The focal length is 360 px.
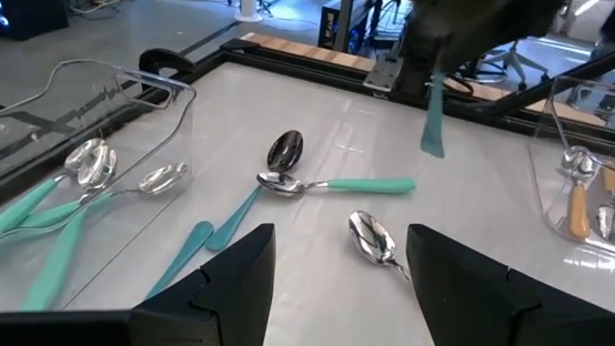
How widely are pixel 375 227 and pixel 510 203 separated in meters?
0.204

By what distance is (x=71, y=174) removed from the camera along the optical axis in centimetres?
39.7

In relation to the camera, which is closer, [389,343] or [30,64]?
[389,343]

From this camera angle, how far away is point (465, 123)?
0.596 meters

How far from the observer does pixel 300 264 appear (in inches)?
13.48

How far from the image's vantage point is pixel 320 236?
0.373 metres

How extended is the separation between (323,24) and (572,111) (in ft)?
6.854

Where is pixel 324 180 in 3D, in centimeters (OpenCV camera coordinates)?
(2.1, 0.9, 44.6)

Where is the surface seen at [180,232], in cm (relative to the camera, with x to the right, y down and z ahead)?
(-12.7, 5.9, 35.7)

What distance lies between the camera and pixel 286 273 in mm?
333

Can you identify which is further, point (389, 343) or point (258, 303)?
point (389, 343)

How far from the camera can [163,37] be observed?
2.914 metres

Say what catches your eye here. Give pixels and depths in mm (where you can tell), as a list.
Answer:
- teal handle (435, 120)
- black-bowled teal spoon (284, 150): 443 mm
- silver-bowled teal spoon (328, 183): 426 mm

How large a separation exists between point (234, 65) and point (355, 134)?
0.971 feet

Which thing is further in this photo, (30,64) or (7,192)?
(30,64)

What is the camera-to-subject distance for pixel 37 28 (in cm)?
268.7

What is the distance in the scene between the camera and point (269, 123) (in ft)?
1.761

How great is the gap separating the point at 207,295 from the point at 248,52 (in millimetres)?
713
